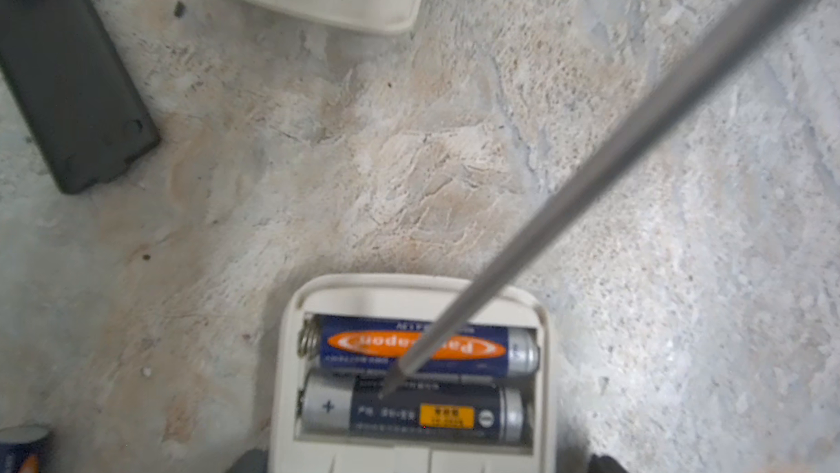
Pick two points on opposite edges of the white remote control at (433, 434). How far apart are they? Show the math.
Physical size ≈ 5.5 cm
Edge pixels: (270, 433), (556, 435)
Apparent size = √((556 − 270)² + (435 − 433)²) = 286 px
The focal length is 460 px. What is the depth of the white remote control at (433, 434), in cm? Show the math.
Distance from the camera = focal length × physical size / apparent size = 460 × 5.5 / 286 = 8.8 cm
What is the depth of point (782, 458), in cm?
10.2
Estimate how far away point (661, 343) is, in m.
0.104
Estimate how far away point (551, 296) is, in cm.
10.5
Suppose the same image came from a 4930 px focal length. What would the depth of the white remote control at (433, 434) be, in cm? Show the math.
Distance from the camera = focal length × physical size / apparent size = 4930 × 5.5 / 286 = 94.8 cm
